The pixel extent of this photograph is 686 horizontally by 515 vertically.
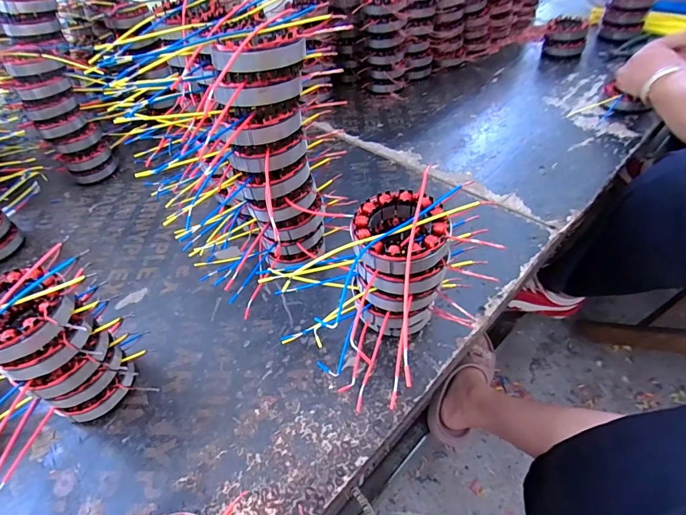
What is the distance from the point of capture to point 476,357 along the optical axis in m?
0.79

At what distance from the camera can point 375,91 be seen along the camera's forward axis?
887 millimetres

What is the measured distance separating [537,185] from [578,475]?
1.308 feet

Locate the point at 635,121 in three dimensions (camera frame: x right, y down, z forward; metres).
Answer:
(0.507, -0.240, 0.746)

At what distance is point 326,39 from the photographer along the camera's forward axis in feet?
2.48

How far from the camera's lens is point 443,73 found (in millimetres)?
953

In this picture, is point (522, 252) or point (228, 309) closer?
point (228, 309)

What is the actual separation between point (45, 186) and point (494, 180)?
0.83 metres

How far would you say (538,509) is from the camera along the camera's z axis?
0.55 meters

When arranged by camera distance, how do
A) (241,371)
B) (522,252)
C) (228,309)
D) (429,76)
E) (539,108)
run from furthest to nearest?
(429,76) → (539,108) → (522,252) → (228,309) → (241,371)

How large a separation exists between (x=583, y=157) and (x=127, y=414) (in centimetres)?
76.7

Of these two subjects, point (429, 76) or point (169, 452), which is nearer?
point (169, 452)

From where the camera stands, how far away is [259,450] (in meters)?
0.37

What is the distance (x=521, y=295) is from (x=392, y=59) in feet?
1.94

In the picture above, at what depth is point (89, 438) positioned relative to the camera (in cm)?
37.5

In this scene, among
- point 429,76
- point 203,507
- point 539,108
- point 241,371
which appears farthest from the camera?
point 429,76

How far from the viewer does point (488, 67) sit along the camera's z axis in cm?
96.0

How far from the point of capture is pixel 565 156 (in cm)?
68.6

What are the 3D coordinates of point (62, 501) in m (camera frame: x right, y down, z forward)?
(-0.266, 0.231, 0.334)

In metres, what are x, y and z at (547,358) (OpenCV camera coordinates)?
(0.499, 0.251, 1.026)

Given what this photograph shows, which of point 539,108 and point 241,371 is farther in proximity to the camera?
point 539,108

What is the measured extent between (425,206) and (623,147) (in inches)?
20.32

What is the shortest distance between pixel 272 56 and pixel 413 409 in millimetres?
360
